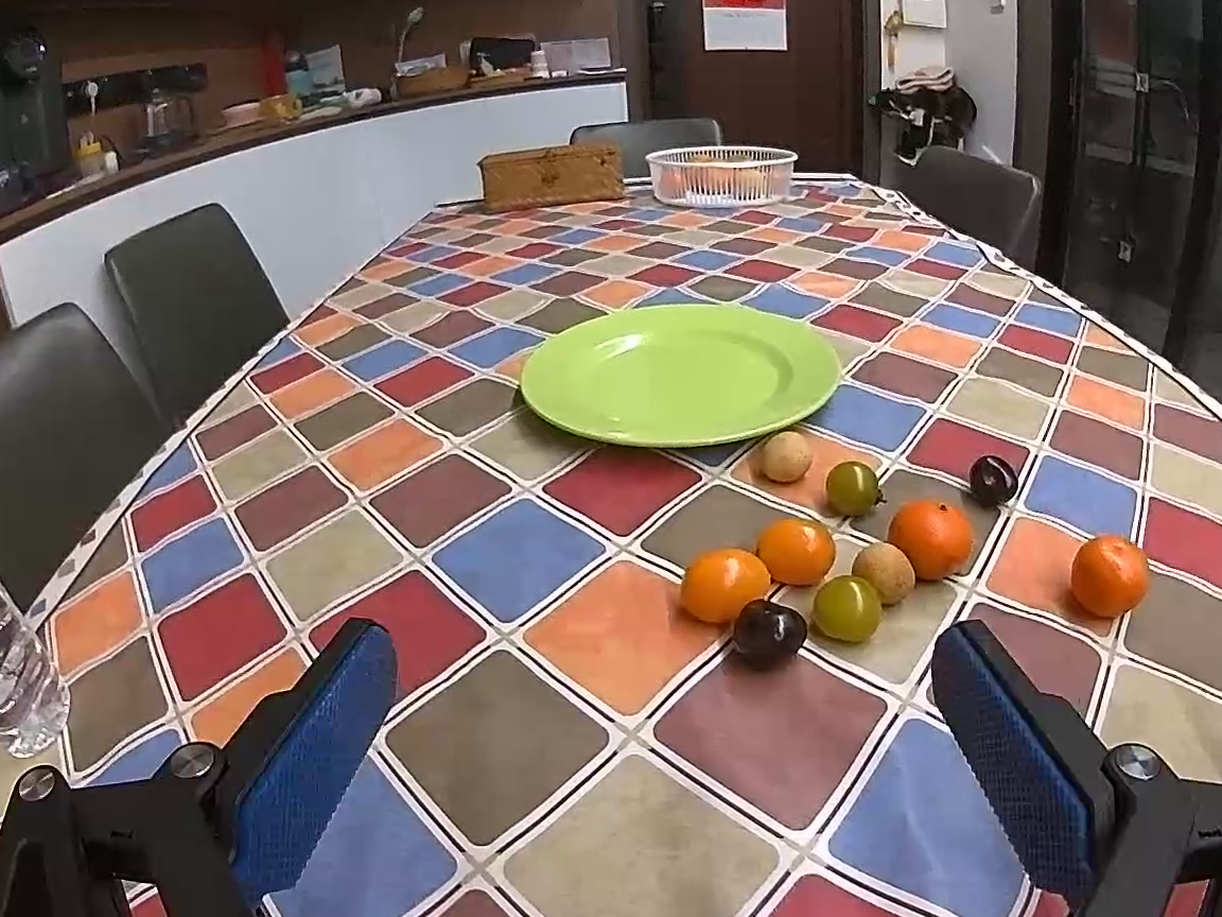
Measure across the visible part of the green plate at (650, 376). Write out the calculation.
Actual size ≈ 21.5 cm
Edges: (522, 375), (839, 375)
Size in pixels = 839 - 522 = 317 px
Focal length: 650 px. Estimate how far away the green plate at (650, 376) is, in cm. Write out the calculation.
Depth = focal length · actual size / size in pixels = 650 · 21.5 / 317 = 44.1 cm
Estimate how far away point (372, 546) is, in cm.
32.2
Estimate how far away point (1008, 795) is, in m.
0.074
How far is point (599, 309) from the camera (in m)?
0.601
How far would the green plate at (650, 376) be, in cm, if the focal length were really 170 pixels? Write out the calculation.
Depth = focal length · actual size / size in pixels = 170 · 21.5 / 317 = 11.5 cm
